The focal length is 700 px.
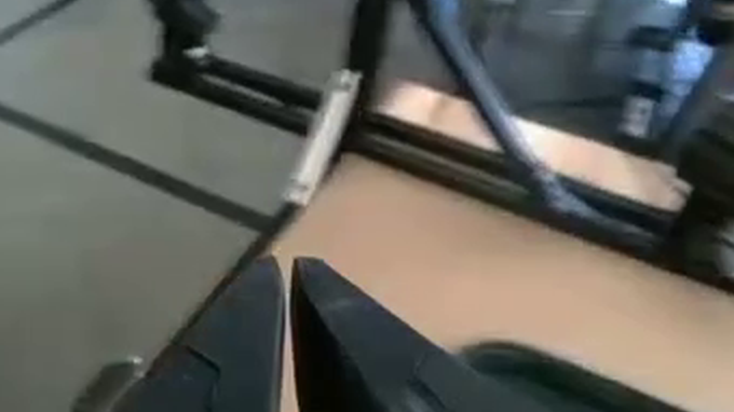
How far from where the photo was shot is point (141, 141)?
2406 mm

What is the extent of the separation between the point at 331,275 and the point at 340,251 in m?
0.64

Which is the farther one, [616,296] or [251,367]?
[616,296]

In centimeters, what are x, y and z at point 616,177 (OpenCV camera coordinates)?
(27.9, -3.3, 87.0)

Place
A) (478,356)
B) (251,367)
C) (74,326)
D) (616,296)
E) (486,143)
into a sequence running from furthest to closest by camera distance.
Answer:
(74,326)
(486,143)
(616,296)
(478,356)
(251,367)

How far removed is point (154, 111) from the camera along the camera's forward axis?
2560 millimetres

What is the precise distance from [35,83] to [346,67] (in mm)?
2283

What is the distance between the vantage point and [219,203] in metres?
2.21

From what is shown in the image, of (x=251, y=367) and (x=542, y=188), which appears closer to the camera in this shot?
(x=251, y=367)

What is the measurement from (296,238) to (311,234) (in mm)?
18

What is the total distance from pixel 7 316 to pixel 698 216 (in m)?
1.65

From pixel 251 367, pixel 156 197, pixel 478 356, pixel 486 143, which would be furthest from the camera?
pixel 156 197

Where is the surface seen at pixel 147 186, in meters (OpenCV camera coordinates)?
(-0.725, -0.063, 2.243)

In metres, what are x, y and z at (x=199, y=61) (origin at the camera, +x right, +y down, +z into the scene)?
(-0.228, -0.197, 0.928)

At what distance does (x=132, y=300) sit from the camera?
1.86 metres

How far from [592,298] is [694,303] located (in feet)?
0.32

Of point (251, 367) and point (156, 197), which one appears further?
point (156, 197)

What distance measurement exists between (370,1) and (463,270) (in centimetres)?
28.8

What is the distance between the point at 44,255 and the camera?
193.9cm

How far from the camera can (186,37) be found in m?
0.90

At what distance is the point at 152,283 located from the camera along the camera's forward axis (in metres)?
1.92

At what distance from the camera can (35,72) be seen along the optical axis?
2.67 metres

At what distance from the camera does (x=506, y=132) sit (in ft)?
2.55
